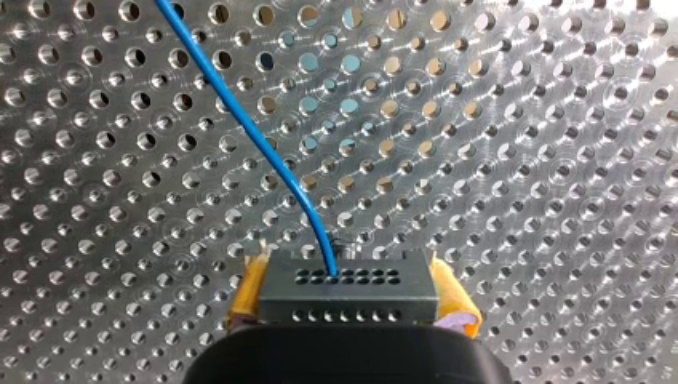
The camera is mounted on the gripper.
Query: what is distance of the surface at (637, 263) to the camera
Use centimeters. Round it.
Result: ~27 centimeters.
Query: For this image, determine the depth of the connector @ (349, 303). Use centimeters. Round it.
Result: ~10 centimeters.
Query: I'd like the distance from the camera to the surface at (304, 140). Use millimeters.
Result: ~243 millimeters.
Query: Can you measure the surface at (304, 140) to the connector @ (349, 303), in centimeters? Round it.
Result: ~15 centimeters.
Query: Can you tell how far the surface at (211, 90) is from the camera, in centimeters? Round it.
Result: ~23 centimeters.
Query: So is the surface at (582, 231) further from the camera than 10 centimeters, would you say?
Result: Yes.
